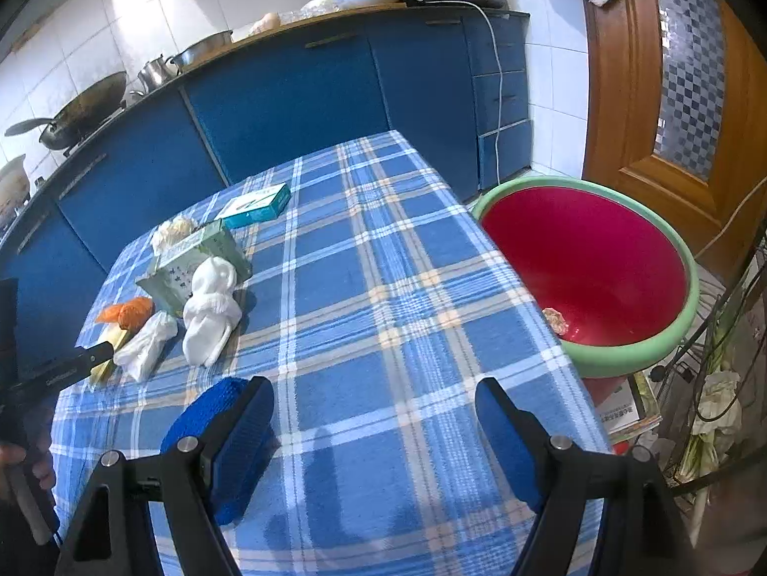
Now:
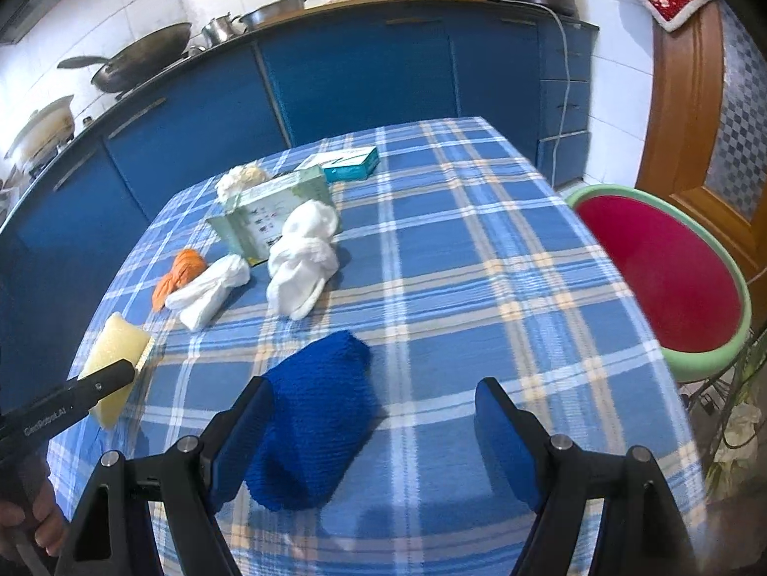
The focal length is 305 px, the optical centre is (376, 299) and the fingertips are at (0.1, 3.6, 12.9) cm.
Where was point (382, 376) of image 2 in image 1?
[274, 410]
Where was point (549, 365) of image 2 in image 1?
[426, 388]
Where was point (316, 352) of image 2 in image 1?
[209, 397]
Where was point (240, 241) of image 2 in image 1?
[166, 297]
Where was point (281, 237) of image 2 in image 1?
[191, 293]
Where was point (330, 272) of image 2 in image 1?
[235, 319]
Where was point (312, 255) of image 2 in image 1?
[213, 308]
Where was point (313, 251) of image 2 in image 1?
[213, 305]
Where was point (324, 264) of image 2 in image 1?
[226, 314]
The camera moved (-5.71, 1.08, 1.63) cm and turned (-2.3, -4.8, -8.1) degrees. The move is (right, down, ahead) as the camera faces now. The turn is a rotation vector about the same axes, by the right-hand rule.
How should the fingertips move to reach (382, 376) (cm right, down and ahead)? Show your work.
In image 1: (274, 410)
Lens distortion: too large to triangulate
Estimated depth ≈ 15.7 cm
Right of the camera = (x − centre x) × depth ÷ focal length = (382 − 376) × 15.7 ÷ 305 = 0.3 cm
Down from the camera = (y − centre y) × depth ÷ focal length = (376 − 299) × 15.7 ÷ 305 = 4.0 cm
Offset = (right, down, depth) − fingertips = (0.3, 4.0, 15.7) − (0.1, 3.6, 12.9) = (0.2, 0.4, 2.8) cm
Between the fingers? no
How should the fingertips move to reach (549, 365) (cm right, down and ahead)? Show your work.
In image 1: (426, 388)
Lens distortion: too large to triangulate
Estimated depth ≈ 13.7 cm
Right of the camera ≈ 9.0 cm
Down from the camera ≈ 3.4 cm
Offset = (right, down, depth) − fingertips = (9.0, 3.4, 13.7) − (0.1, 3.6, 12.9) = (8.9, -0.2, 0.8) cm
Between the fingers? no
